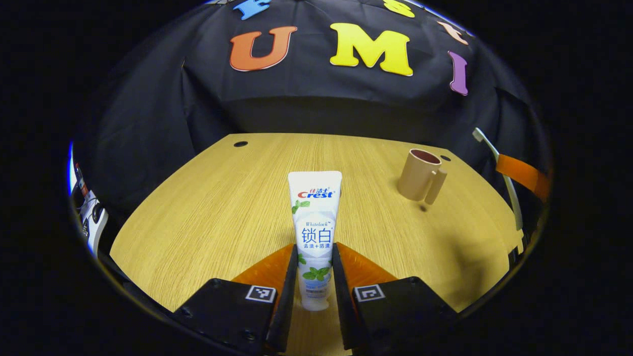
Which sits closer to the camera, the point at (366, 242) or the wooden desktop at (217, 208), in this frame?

the point at (366, 242)

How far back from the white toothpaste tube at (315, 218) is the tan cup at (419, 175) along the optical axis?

14.6 cm

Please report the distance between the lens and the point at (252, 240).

20.5 cm

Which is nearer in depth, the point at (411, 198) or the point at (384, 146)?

the point at (411, 198)

